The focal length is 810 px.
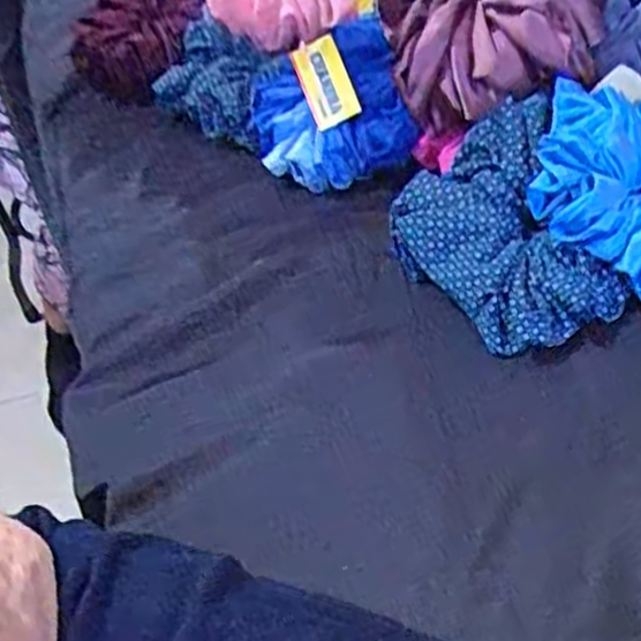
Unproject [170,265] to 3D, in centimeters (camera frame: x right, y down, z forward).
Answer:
(-8.7, -2.8, 54.2)

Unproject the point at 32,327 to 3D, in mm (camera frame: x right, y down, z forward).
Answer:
(-516, 33, 1675)

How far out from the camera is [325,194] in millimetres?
566

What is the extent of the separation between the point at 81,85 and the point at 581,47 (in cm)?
41.4

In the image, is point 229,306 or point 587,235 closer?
point 587,235

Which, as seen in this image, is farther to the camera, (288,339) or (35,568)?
(288,339)

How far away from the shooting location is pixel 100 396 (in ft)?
1.557

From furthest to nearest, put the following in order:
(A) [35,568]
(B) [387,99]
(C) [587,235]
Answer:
(B) [387,99] > (C) [587,235] > (A) [35,568]

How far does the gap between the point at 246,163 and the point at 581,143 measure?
0.836 feet

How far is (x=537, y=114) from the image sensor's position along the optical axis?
18.85 inches

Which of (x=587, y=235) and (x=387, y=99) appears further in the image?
(x=387, y=99)

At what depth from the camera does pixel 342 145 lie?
0.555m

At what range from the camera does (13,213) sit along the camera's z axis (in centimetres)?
159.5

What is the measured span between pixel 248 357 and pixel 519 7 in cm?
25.2

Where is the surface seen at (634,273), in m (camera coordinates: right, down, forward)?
(0.169, -0.026, 0.423)

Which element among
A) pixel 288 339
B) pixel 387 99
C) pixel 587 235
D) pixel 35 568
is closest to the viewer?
pixel 35 568

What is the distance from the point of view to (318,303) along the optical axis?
49.4cm

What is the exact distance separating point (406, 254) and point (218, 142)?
0.218 m

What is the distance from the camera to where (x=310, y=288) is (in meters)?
0.504

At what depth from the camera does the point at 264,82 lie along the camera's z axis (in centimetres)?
61.0

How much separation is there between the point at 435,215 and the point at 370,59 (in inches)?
6.19

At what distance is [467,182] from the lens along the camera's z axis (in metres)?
0.472

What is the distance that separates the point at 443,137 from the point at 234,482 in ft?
0.842
